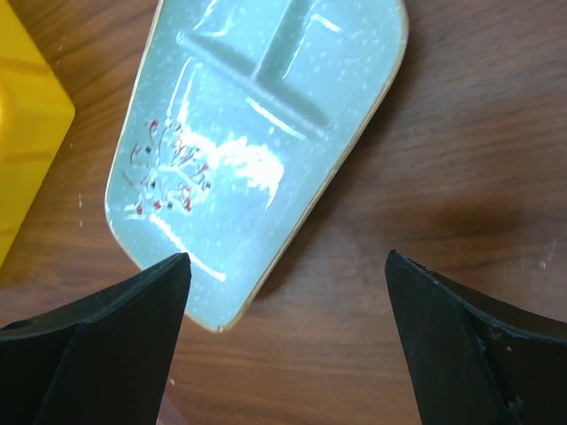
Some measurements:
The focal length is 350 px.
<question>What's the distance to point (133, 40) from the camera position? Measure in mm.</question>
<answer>Maybe 242 mm.</answer>
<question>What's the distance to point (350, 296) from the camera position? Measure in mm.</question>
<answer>Maybe 201 mm.</answer>
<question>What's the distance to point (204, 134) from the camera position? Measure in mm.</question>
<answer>Maybe 216 mm.</answer>
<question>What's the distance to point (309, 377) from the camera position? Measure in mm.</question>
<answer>Maybe 227 mm.</answer>
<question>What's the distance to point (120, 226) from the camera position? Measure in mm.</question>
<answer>Maybe 250 mm.</answer>
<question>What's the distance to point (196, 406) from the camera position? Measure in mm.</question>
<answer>Maybe 291 mm.</answer>
